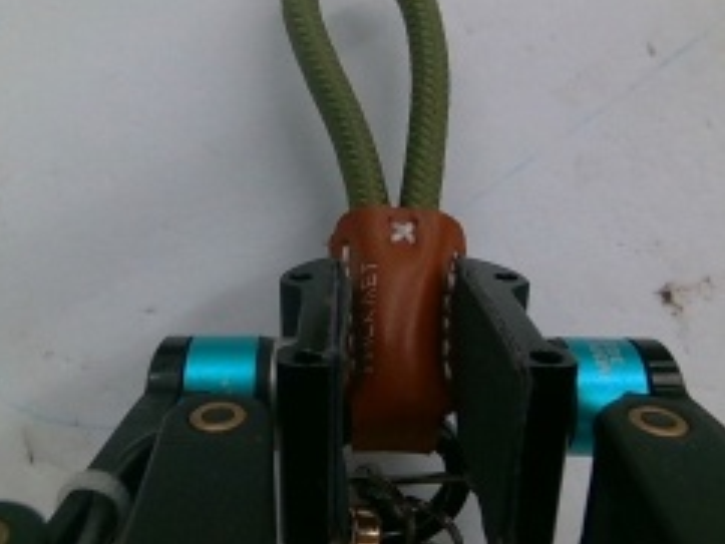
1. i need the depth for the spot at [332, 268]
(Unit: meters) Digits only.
0.095
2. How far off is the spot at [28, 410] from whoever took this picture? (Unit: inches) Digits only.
4.5
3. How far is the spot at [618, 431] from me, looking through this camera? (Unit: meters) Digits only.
0.069
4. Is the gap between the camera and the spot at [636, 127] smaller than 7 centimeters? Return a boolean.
False
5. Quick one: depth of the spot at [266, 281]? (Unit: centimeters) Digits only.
12.7
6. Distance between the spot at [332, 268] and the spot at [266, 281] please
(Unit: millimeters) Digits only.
36
